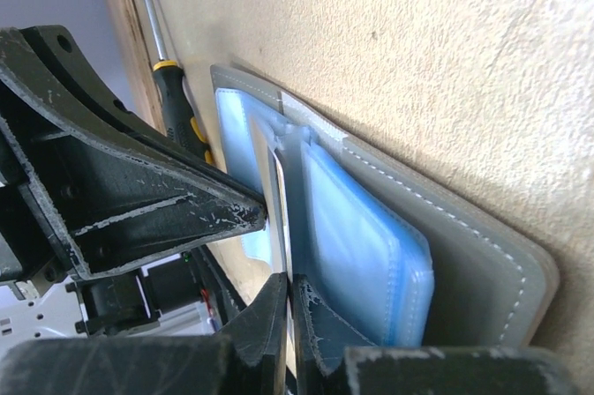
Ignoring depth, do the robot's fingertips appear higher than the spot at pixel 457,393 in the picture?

yes

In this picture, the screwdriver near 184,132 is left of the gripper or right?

left

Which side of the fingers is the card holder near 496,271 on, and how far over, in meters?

right by 0.038

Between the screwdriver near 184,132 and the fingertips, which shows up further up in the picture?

the screwdriver near 184,132

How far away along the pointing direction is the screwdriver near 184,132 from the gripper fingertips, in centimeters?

13.9

